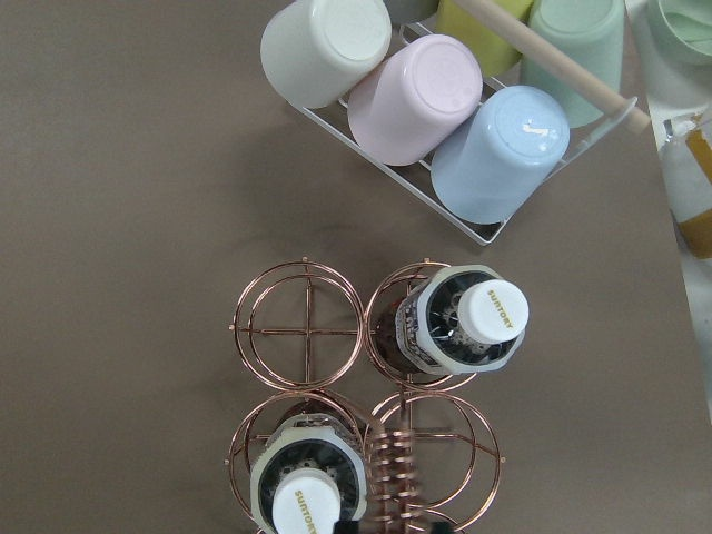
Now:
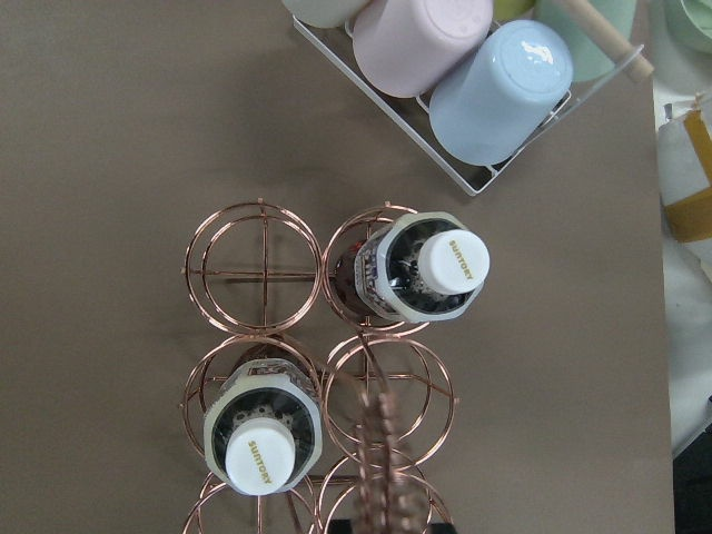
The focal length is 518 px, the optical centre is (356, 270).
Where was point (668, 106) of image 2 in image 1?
[667, 122]
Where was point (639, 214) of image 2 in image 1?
[654, 240]
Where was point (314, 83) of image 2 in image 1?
[315, 155]
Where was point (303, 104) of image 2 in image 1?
[306, 176]
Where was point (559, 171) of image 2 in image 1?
[567, 209]
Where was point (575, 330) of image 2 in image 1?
[606, 366]
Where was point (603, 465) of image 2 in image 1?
[654, 500]
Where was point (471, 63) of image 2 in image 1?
[467, 132]
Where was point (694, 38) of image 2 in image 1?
[685, 55]
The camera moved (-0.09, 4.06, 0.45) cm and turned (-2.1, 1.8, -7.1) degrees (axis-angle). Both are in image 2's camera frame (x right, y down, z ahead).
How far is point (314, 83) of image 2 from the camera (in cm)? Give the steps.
In image 1: (315, 155)
Lens distortion: small
Without the rotation = (315, 155) rotated by (2.1, -1.8, 7.1) degrees = (314, 129)
Disparity in y = 129 - 83 = 46 px
Pixels from centre = 129 - 270 = -141 px
Depth = (focal length · move down - pixels from centre · move ahead) / disparity = (518 · 4.06 - (-141) · 0.45) / 46 = (2103.08 - (-63.45)) / 46 = 2166.53 / 46 = 47.1 cm
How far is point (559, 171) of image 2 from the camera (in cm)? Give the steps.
In image 1: (567, 209)
Lens distortion: small
Without the rotation = (567, 209) rotated by (2.1, -1.8, 7.1) degrees = (556, 216)
Disparity in y = 216 - 171 = 45 px
Pixels from centre = 216 - 270 = -54 px
Depth = (focal length · move down - pixels from centre · move ahead) / disparity = (518 · 4.06 - (-54) · 0.45) / 45 = (2103.08 - (-24.3)) / 45 = 2127.38 / 45 = 47.3 cm
